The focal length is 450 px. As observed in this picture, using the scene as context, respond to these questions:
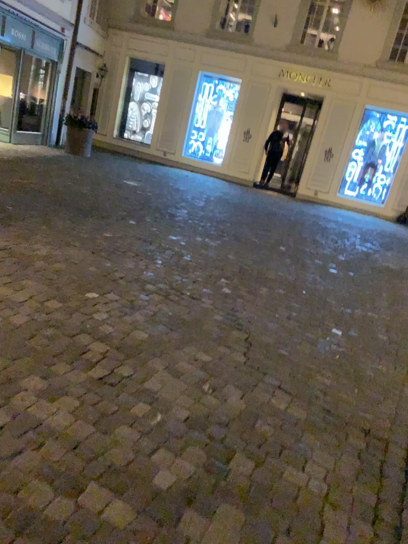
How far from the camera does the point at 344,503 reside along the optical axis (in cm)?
182

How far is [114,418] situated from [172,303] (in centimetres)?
141

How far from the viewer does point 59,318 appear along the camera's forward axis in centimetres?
269

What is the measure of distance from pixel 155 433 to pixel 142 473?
0.24 meters

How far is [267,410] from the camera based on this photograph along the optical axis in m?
2.26

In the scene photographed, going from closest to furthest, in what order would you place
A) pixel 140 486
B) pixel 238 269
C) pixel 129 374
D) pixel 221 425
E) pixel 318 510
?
pixel 140 486
pixel 318 510
pixel 221 425
pixel 129 374
pixel 238 269

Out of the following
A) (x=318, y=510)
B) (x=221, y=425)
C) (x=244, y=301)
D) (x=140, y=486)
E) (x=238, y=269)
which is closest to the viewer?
(x=140, y=486)

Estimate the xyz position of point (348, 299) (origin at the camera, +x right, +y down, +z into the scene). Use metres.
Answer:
(1.50, 0.35, 4.66)

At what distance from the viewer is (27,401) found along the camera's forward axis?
1919mm

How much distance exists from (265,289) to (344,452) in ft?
7.21

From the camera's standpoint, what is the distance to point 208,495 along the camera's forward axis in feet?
5.47

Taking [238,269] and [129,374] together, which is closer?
[129,374]

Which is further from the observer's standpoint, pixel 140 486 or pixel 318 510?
pixel 318 510

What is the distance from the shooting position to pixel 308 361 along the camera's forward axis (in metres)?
2.95

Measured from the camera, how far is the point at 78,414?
1.92m

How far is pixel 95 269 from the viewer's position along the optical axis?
3604mm

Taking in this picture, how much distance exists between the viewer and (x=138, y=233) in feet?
16.2

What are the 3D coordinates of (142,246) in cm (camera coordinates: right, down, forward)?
(-61, -20, 450)

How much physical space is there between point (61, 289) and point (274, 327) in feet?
5.15

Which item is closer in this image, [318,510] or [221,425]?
[318,510]

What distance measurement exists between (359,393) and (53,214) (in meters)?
3.71

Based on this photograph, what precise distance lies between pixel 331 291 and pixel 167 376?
9.10ft

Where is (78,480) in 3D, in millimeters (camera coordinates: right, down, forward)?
(-438, 752, 1583)
